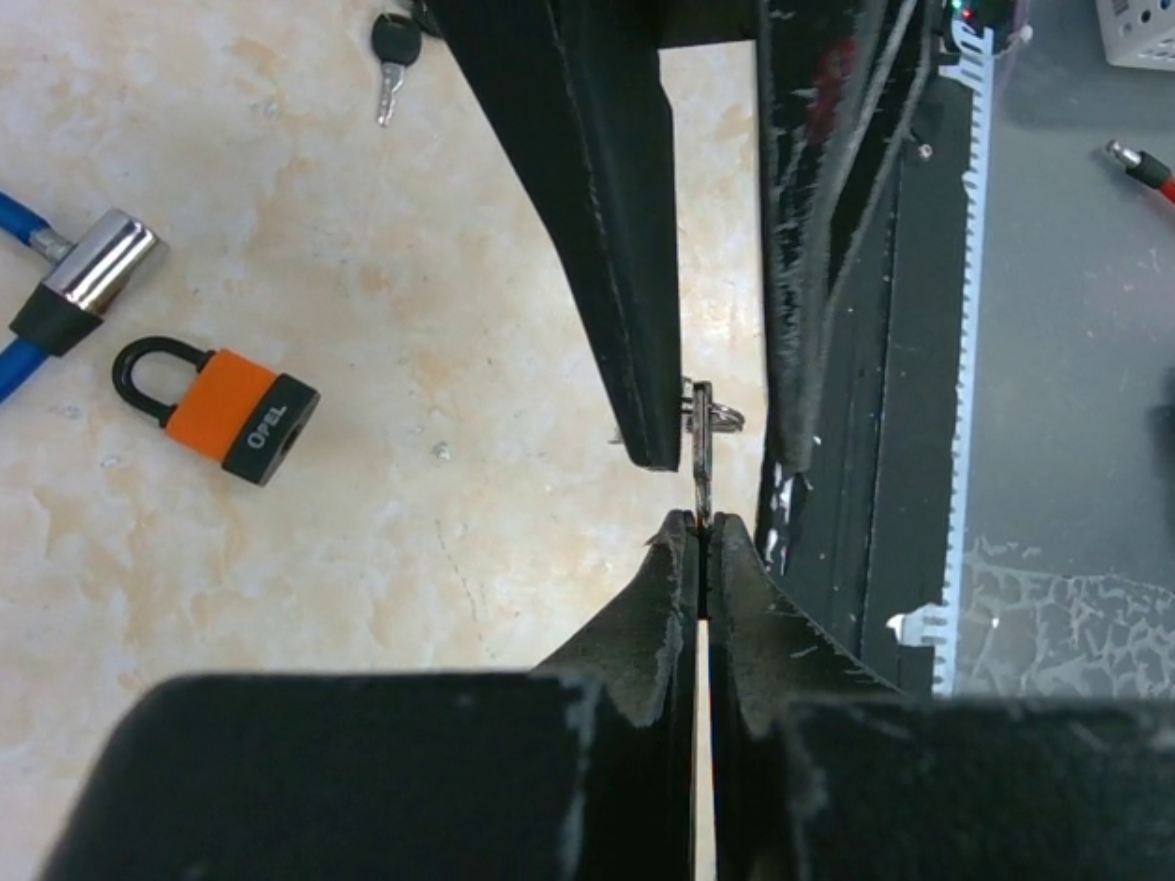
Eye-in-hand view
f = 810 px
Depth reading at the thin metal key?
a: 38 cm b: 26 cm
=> a: 38 cm
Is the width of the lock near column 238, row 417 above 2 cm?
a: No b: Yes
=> b: Yes
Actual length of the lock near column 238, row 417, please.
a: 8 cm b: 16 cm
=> a: 8 cm
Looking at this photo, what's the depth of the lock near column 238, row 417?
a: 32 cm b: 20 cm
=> a: 32 cm
